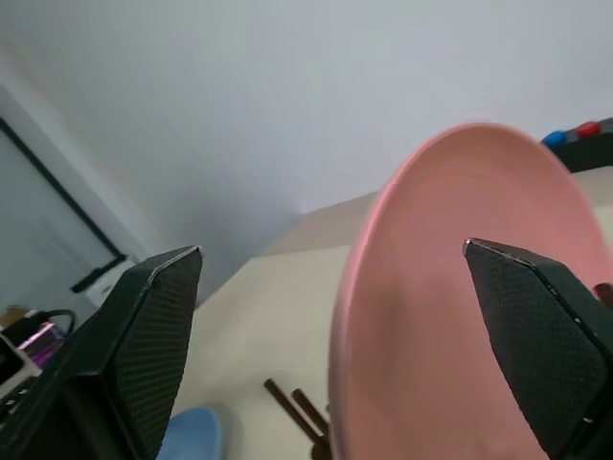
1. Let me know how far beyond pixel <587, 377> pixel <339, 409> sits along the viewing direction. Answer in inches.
1.1
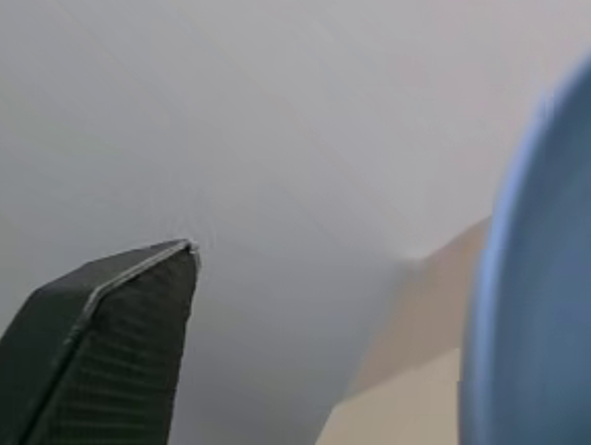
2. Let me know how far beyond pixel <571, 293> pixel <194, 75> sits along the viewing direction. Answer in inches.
27.5
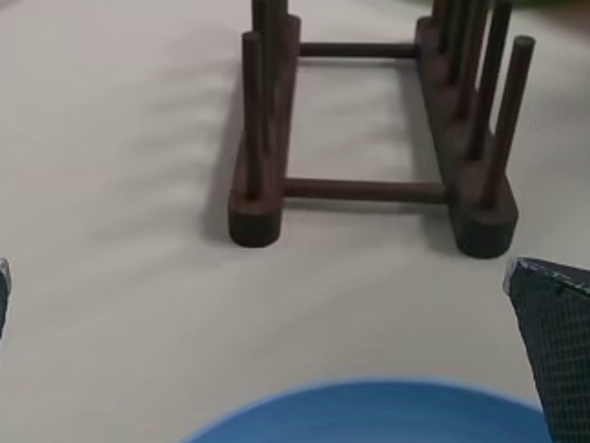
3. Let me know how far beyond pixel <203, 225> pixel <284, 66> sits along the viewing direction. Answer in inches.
3.6
